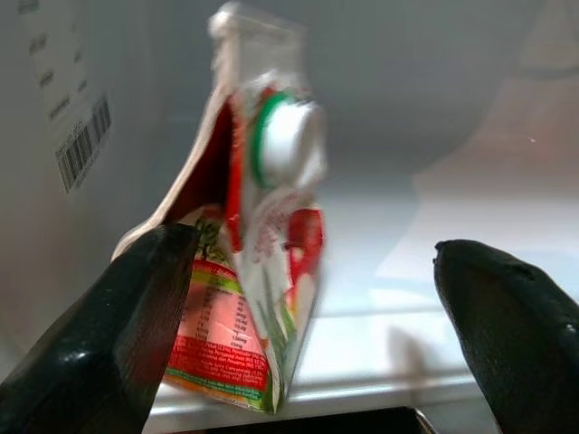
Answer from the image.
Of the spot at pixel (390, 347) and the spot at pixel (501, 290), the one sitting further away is the spot at pixel (390, 347).
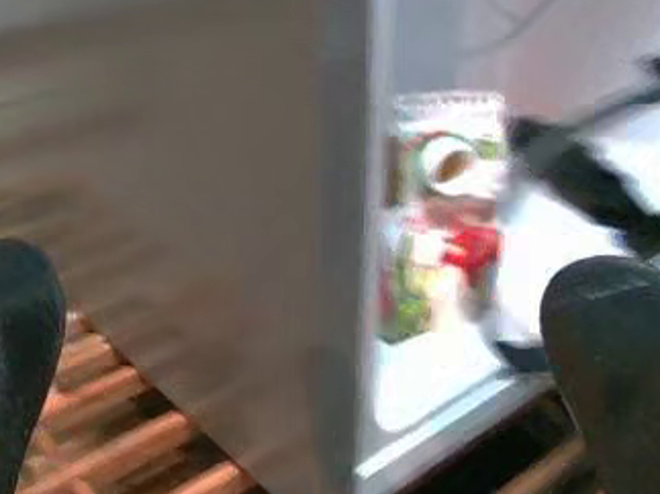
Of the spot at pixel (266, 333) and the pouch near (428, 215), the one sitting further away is the pouch near (428, 215).
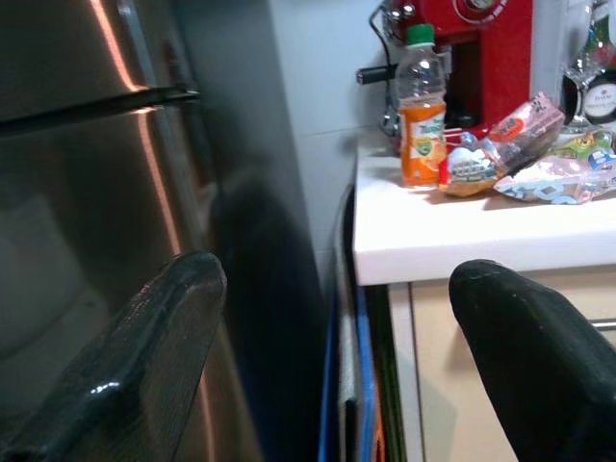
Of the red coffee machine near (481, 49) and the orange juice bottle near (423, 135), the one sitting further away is the red coffee machine.
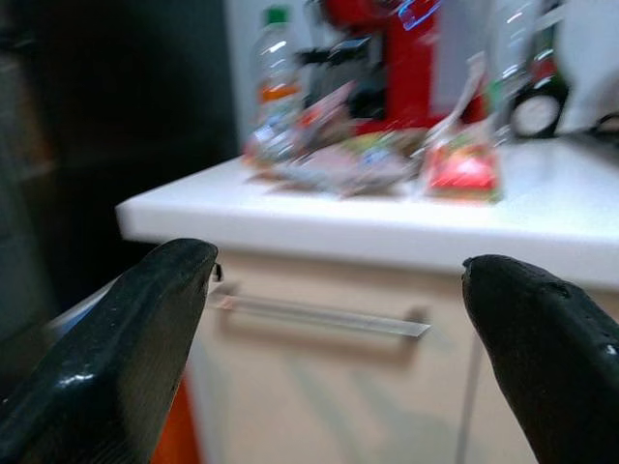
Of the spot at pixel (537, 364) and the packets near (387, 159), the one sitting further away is the packets near (387, 159).
